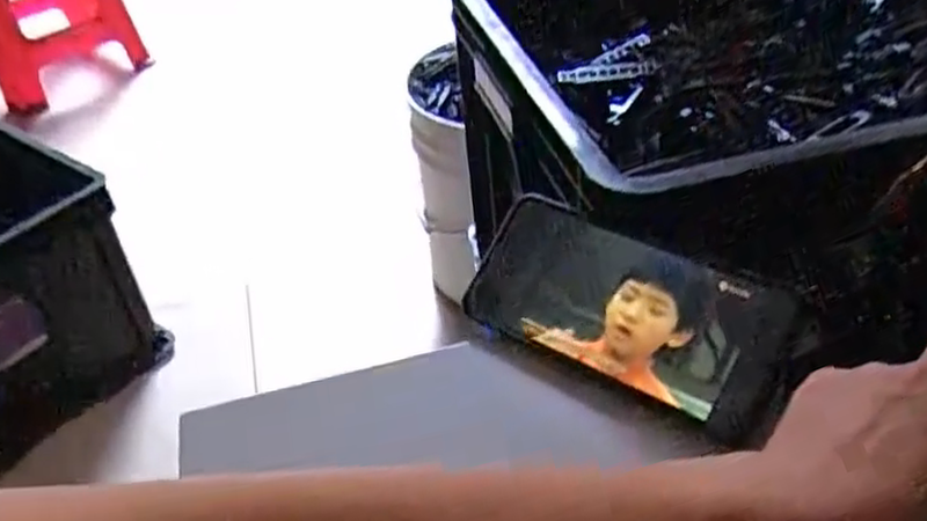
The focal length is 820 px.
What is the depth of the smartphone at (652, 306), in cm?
41.8
